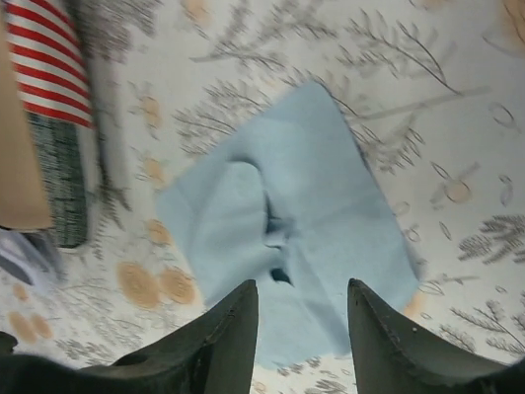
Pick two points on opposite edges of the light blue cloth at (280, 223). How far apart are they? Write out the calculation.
True size ~ 13.4 cm
Edges: (233, 135), (349, 351)
Size in pixels = sqrt((349 - 233)**2 + (351 - 135)**2) = 245 px
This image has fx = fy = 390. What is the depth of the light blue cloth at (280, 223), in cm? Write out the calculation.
Distance = focal length * true size / size in pixels = 390 * 13.4 / 245 = 21.3 cm
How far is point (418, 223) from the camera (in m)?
0.176
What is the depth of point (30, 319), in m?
0.384
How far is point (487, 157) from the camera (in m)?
0.153
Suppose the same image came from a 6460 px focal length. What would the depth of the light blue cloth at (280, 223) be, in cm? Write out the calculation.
Distance = focal length * true size / size in pixels = 6460 * 13.4 / 245 = 353.3 cm
